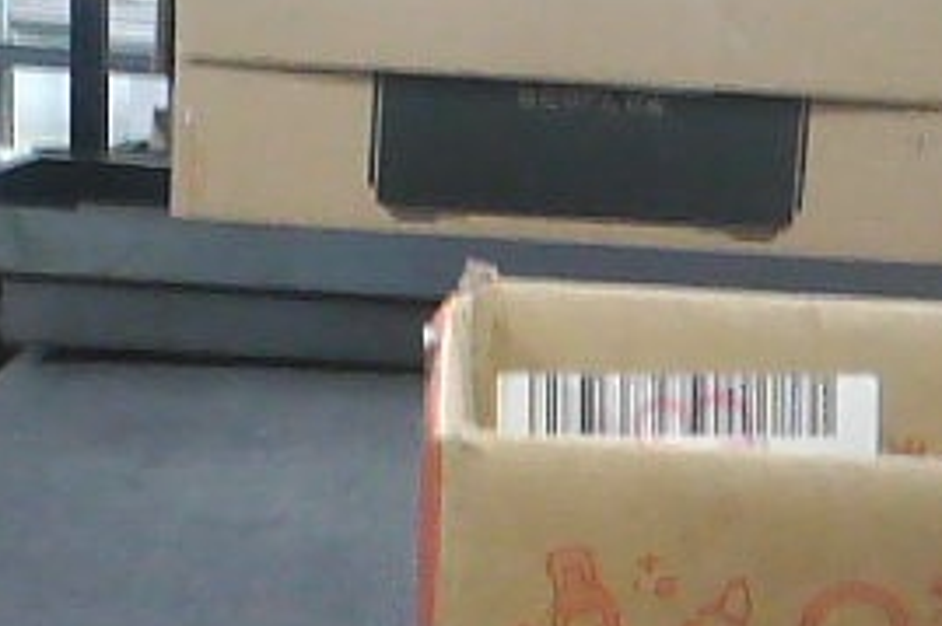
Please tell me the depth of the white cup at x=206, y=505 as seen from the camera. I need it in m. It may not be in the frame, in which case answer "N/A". N/A
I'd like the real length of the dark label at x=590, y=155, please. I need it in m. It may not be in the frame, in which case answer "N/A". 0.234 m
